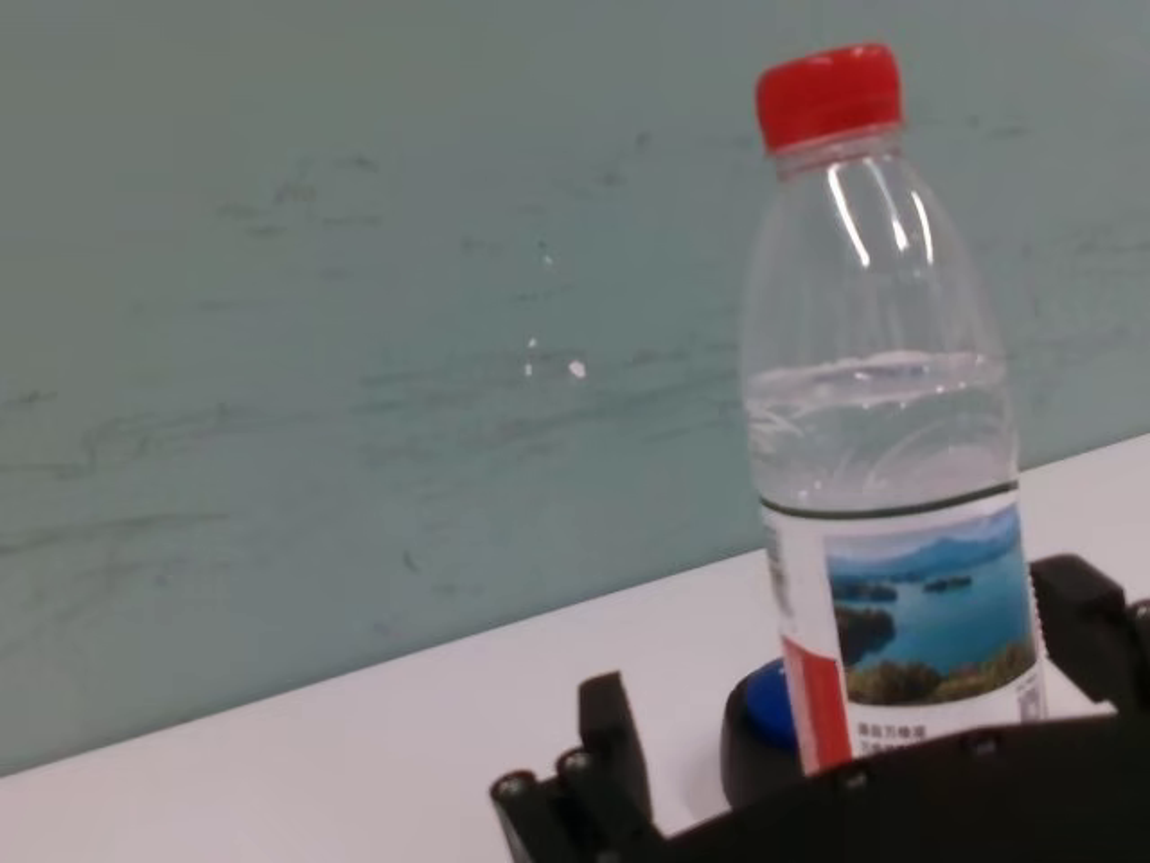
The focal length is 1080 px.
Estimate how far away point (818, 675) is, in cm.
26.2
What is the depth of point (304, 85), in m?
0.49
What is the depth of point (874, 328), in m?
0.24
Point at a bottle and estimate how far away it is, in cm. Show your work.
Pixel: (881, 414)
Endpoints: (749, 423), (1006, 384)
Apparent span = √((1006 − 749)² + (423 − 384)²) = 260 px
True span ≈ 5.9 cm
Distance = focal length × true span / apparent span = 1080 × 5.9 / 260 = 24.5 cm
